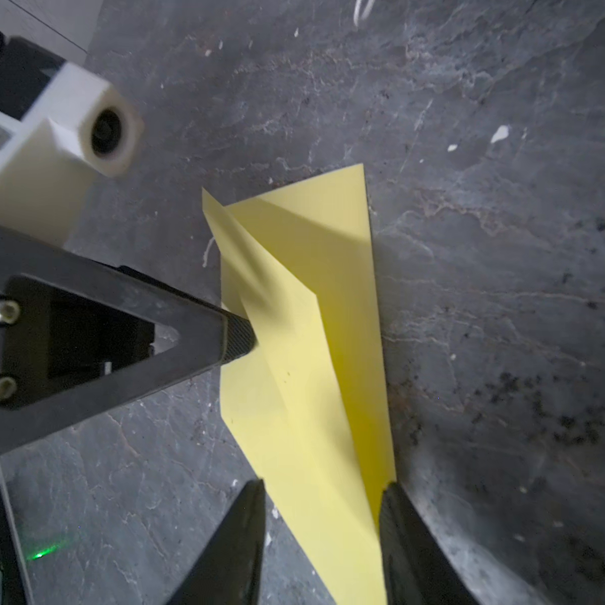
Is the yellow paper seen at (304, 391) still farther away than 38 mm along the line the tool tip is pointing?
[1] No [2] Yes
[2]

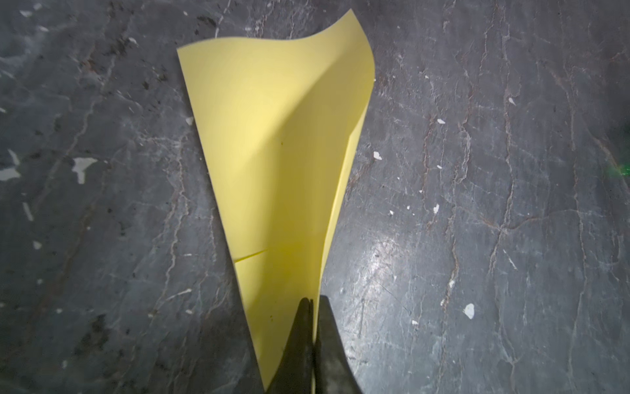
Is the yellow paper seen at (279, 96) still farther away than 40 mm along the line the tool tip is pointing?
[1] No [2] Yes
[2]

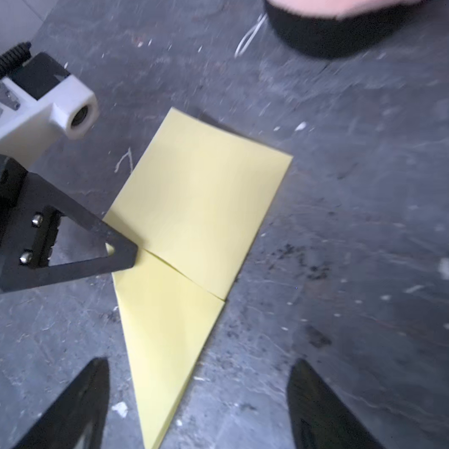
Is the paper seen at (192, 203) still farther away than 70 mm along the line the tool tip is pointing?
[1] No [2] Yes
[2]

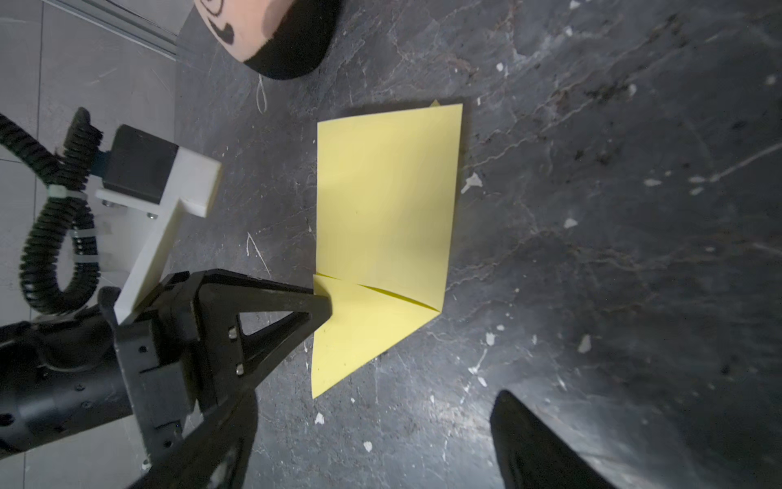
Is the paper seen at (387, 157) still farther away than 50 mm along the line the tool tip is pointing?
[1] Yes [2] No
[1]

